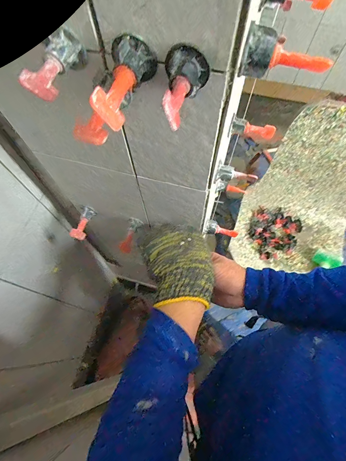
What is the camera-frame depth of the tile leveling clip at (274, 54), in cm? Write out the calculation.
Edge pixels: (244, 45), (331, 67)
True size across the view ≈ 6.1 cm
Apparent size = √((331 − 244)² + (67 − 45)²) = 90 px
Focal length ≈ 260 px
Depth = focal length × true size / apparent size = 260 × 6.1 / 90 = 17.6 cm
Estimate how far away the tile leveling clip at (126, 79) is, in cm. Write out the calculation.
Edge pixels: (144, 41), (97, 115)
True size across the view ≈ 5.7 cm
Apparent size = √((144 − 97)² + (115 − 41)²) = 88 px
Depth = focal length × true size / apparent size = 260 × 5.7 / 88 = 16.8 cm
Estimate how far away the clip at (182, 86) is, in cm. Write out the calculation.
Edge pixels: (181, 42), (175, 130)
True size across the view ≈ 5.7 cm
Apparent size = √((181 − 175)² + (130 − 42)²) = 88 px
Depth = focal length × true size / apparent size = 260 × 5.7 / 88 = 16.8 cm
